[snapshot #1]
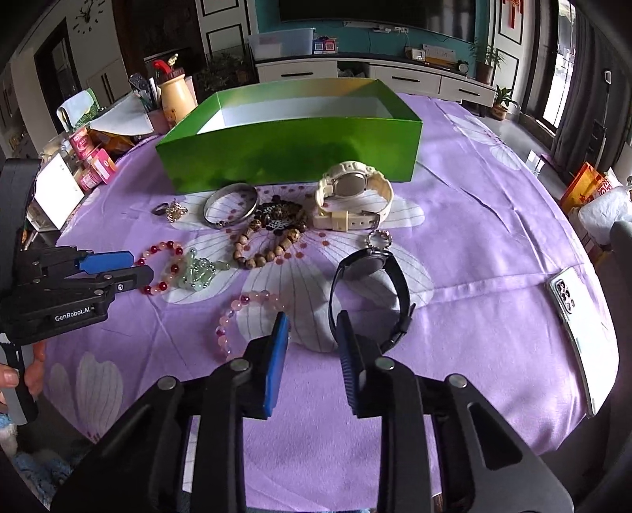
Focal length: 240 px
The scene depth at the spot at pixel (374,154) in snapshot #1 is 8.6 in.
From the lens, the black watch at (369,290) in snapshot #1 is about 6.7 in away.
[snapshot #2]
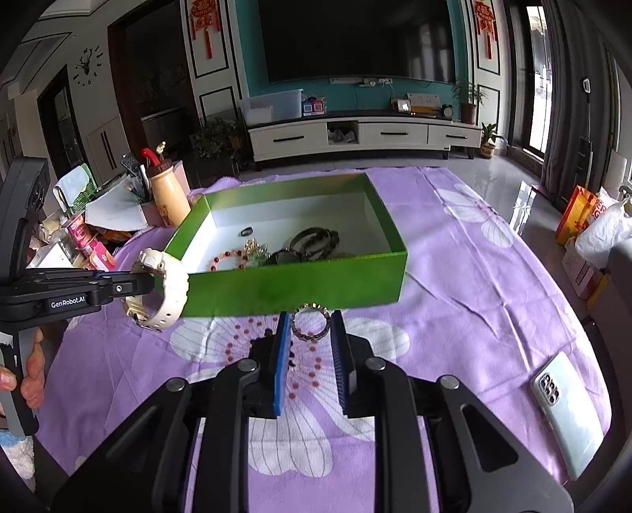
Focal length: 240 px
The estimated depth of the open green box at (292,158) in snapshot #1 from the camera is 8.8 in.
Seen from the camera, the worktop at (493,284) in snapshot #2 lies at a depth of 9.9 in.
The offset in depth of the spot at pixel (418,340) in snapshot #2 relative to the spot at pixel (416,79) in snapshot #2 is -52.9 in.
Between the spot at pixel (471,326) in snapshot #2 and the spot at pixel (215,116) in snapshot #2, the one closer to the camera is the spot at pixel (471,326) in snapshot #2.
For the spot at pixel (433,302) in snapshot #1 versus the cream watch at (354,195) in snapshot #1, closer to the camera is the spot at pixel (433,302) in snapshot #1.
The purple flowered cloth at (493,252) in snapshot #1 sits 7.1 in from the camera.
